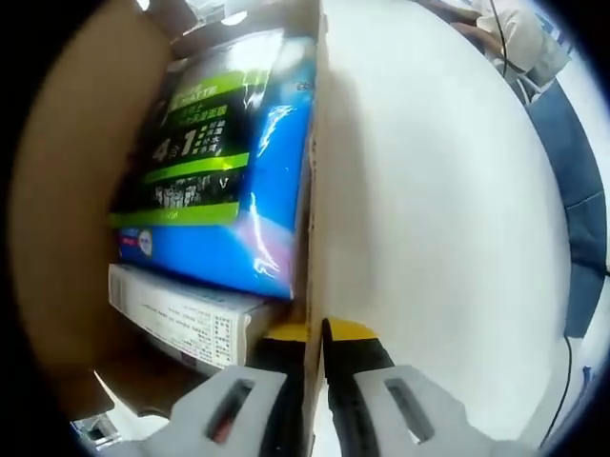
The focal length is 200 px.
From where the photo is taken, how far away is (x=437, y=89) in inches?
5.59

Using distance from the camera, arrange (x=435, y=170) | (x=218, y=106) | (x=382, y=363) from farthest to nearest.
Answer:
1. (x=435, y=170)
2. (x=218, y=106)
3. (x=382, y=363)

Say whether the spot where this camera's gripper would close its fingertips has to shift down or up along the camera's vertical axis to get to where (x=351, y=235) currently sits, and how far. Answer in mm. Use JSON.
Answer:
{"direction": "up", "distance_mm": 48}

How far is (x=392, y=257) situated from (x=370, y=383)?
0.279 ft

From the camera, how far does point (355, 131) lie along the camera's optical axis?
14.2cm

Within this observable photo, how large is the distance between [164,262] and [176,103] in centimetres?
10.7

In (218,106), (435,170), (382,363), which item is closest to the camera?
(382,363)

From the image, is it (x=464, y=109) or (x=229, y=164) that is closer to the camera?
(x=229, y=164)

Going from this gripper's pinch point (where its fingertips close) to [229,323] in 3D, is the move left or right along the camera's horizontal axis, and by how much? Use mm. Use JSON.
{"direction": "left", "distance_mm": 31}

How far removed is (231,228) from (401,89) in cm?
19.2

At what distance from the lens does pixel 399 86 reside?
5.77 inches

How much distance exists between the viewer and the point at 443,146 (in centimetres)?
13.1

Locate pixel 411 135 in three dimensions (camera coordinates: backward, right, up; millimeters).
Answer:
(-136, 78, 77)

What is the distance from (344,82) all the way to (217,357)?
0.743 feet

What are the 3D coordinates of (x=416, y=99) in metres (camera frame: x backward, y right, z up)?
(-0.142, 0.096, 0.124)

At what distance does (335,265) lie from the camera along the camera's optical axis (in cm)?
12.7

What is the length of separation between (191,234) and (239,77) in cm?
9.5

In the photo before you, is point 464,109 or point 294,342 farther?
point 464,109

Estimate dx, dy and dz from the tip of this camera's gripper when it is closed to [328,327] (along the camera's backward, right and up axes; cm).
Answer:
(3.0, 0.9, 0.1)

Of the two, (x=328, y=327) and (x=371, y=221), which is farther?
(x=371, y=221)

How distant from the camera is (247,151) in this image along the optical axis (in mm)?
80

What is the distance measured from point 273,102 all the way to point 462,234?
15.0 centimetres

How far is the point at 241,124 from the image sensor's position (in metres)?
0.08

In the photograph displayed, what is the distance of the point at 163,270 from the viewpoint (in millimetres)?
84

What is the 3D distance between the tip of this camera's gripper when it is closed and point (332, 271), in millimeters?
28

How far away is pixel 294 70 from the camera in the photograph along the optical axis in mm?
94

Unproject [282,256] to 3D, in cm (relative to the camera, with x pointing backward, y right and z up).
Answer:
(-7.7, -1.2, -1.0)
